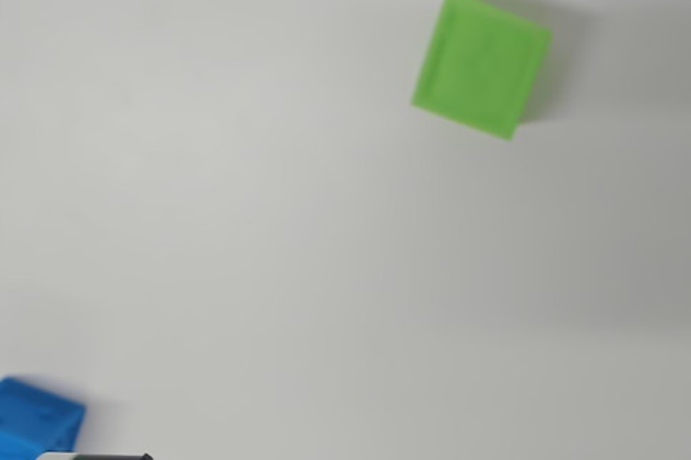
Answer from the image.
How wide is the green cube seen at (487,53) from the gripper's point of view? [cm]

About 5.3 cm.

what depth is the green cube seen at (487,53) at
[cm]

About 33.8 cm.

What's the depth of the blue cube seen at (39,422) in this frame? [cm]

About 42.7 cm.

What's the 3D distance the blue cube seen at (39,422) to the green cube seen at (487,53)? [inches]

About 13.4 in.

